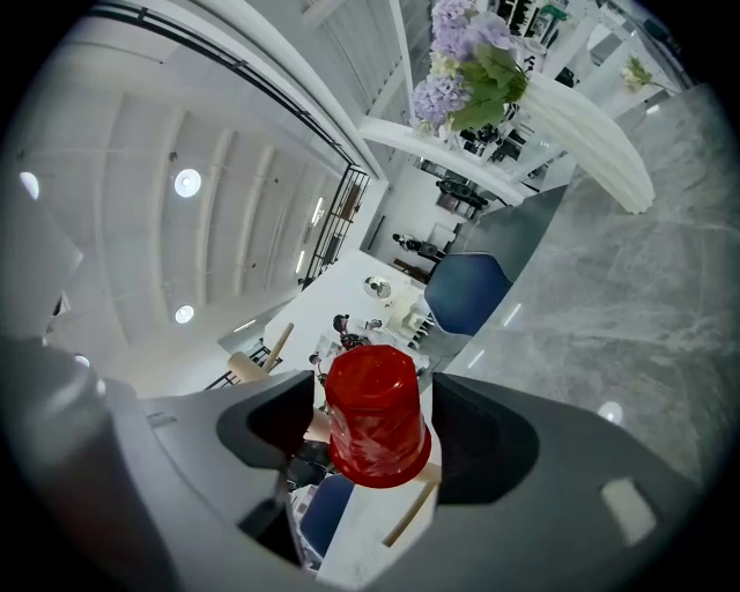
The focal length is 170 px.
Is pixel (407, 415) farther from the camera than pixel (359, 149)? Yes or no?
no

Pixel (343, 167) — depth? Answer in a sentence.
The scene depth at pixel (343, 167) is 6.06 metres.

Please compute the straight-line distance between pixel (238, 250) and pixel (359, 149). Tell me briefly.
Straight-line distance, pixel (238, 250) to pixel (359, 149): 5.23 metres.

